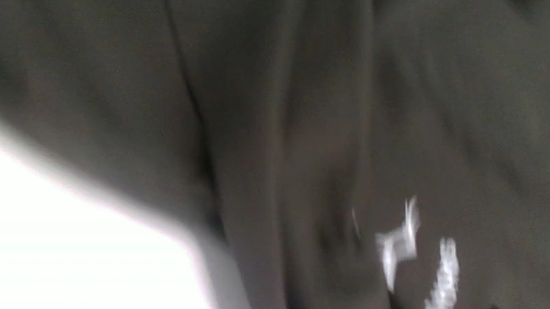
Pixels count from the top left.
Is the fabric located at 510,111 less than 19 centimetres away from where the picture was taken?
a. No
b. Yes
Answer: a
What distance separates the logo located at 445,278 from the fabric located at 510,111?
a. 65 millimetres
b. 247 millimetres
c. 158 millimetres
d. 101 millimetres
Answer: d
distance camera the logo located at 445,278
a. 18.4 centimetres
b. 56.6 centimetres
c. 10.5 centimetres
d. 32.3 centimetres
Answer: d
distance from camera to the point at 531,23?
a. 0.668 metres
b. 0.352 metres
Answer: b
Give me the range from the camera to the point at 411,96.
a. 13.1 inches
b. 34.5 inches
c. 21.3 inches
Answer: a
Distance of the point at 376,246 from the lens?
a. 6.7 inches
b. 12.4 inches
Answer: b
